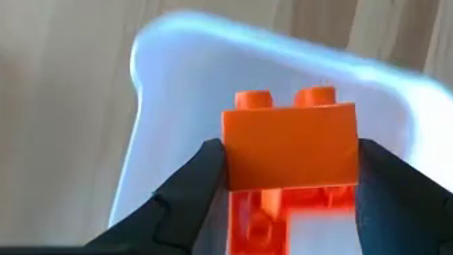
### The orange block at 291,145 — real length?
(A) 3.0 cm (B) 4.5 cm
(A) 3.0 cm

